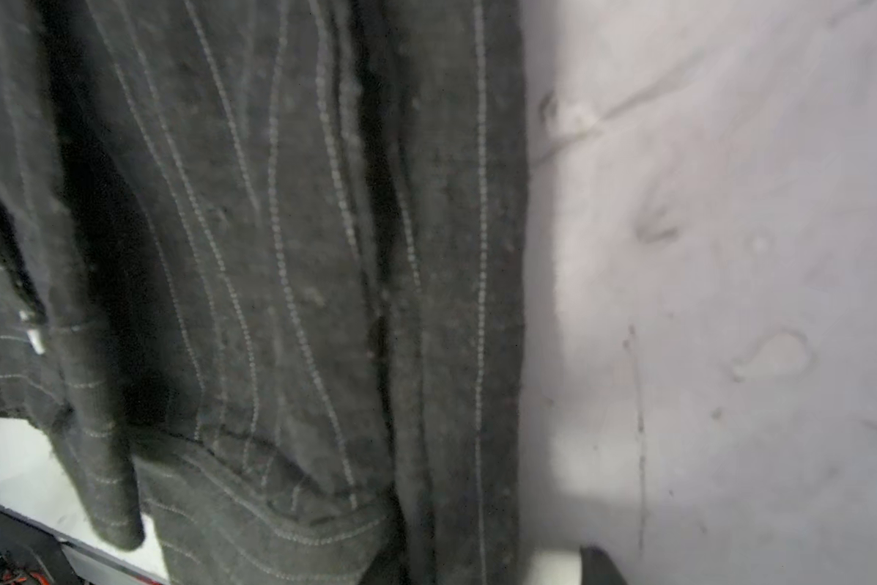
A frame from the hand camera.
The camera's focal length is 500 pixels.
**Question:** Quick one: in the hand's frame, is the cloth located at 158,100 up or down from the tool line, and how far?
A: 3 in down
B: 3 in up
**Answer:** B

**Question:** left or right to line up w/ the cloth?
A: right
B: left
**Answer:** B

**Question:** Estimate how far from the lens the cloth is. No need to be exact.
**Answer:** 3 in

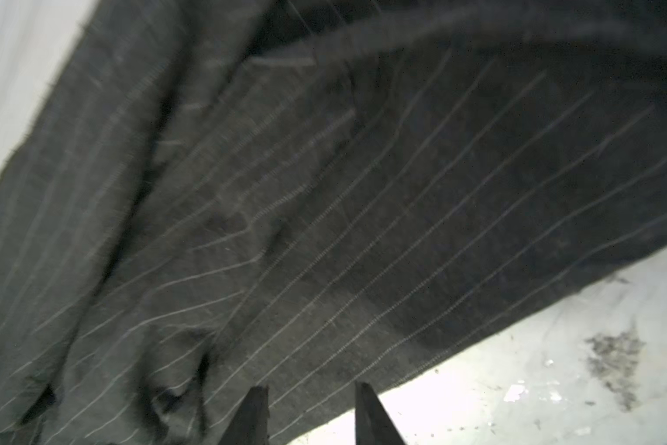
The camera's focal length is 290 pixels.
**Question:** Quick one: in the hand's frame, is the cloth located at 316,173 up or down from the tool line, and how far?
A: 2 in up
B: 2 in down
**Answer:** A

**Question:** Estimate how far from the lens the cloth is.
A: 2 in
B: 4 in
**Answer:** B

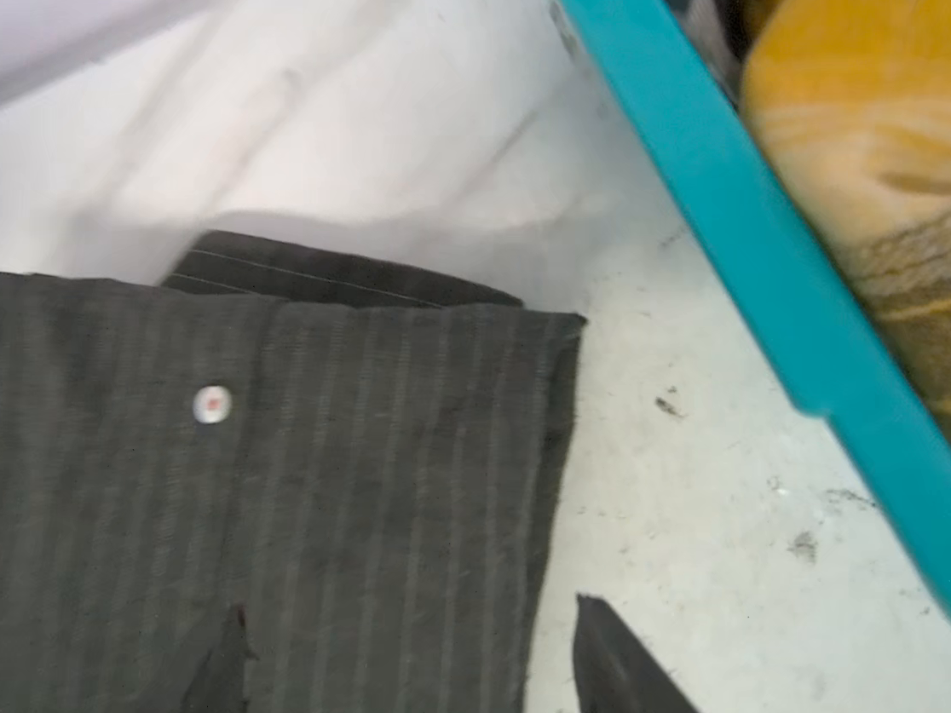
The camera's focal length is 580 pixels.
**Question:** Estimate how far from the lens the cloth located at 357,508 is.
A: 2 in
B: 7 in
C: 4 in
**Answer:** B

